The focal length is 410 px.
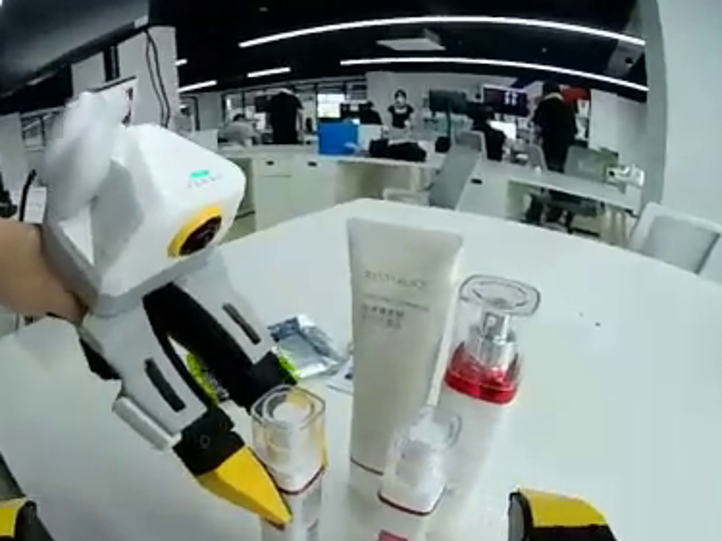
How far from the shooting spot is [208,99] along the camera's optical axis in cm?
518.5

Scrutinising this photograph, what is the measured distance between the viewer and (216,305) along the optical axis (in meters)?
0.195

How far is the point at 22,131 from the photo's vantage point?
3.595m

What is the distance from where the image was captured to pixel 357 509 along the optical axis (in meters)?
0.247

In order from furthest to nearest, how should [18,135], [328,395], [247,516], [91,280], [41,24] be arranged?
[18,135]
[41,24]
[328,395]
[247,516]
[91,280]

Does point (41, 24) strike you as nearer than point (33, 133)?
Yes

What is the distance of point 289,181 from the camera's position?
2958 mm

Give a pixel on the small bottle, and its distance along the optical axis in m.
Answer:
(405, 489), 0.161 m

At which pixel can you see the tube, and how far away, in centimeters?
(397, 343), 21.3 centimeters

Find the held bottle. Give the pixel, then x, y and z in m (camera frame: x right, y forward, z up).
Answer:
[291, 432], at (-0.028, 0.162, -0.069)

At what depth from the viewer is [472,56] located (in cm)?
516.4

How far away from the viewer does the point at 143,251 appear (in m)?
0.132

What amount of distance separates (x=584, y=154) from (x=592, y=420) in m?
3.883

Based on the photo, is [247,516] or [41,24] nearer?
[247,516]

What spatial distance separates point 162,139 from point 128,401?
0.108m

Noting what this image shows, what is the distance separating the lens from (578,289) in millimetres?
663

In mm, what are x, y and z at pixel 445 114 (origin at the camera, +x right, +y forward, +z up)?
(1179, 5038, 2048)

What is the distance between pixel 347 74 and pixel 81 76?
3.569 metres

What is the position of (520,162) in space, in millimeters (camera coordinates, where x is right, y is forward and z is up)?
(1654, 3841, 1112)

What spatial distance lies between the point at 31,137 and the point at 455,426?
5652 mm
